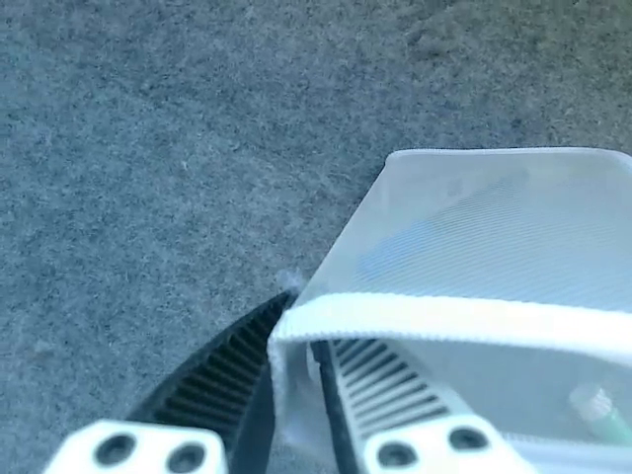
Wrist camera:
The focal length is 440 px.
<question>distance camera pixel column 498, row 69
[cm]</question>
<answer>32.6cm.</answer>
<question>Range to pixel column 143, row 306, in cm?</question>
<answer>30.0cm.</answer>
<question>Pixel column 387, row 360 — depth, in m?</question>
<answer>0.093m.</answer>
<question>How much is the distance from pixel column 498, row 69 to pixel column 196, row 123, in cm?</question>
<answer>22.2cm.</answer>
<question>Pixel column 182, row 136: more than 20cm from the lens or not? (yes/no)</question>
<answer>Yes.</answer>
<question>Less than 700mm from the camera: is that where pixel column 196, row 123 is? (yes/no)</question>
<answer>Yes.</answer>
